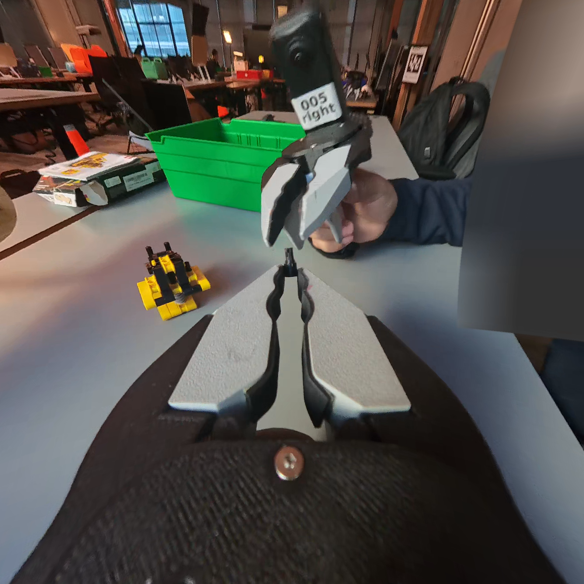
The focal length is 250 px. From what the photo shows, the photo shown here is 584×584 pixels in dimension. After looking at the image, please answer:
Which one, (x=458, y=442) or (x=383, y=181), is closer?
(x=458, y=442)

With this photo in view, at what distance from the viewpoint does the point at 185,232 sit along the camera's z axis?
1.200 feet

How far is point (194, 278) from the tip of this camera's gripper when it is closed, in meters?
0.118

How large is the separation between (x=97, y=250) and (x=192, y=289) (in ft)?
0.655

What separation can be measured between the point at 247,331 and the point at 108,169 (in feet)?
1.608

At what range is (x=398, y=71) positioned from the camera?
270.3cm

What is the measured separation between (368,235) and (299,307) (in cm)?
11.8

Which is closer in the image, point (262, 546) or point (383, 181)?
point (262, 546)

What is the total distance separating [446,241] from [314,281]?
325 millimetres

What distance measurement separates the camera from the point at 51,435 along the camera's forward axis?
0.526ft

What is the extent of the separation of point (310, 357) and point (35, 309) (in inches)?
12.09

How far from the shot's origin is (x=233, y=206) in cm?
42.8

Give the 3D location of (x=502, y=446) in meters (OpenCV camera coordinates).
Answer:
(0.139, 0.102, 0.161)

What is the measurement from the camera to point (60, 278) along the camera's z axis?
0.279m

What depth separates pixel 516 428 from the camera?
0.557 ft

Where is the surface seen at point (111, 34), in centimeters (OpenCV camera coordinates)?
(-262.3, -374.5, 356.0)

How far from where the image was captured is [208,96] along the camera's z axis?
3144 mm

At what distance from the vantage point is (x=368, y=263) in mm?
315

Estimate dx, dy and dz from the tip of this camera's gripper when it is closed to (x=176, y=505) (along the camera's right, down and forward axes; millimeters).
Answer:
(-21, 53, -108)

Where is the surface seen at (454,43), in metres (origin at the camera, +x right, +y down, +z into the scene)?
(3.282, -5.007, 4.946)

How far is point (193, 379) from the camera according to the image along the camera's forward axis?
0.233ft

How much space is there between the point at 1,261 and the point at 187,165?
26.9 centimetres

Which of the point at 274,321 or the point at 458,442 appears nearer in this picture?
the point at 458,442

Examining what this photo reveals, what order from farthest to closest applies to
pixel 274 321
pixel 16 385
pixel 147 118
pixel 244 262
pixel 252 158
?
pixel 147 118
pixel 252 158
pixel 244 262
pixel 16 385
pixel 274 321

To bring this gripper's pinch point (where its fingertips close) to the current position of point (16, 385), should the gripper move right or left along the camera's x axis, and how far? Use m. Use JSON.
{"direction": "left", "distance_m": 0.208}

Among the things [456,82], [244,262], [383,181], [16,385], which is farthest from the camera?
[456,82]

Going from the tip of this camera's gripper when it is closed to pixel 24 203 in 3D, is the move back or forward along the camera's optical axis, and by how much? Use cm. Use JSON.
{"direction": "forward", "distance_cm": 27.7}
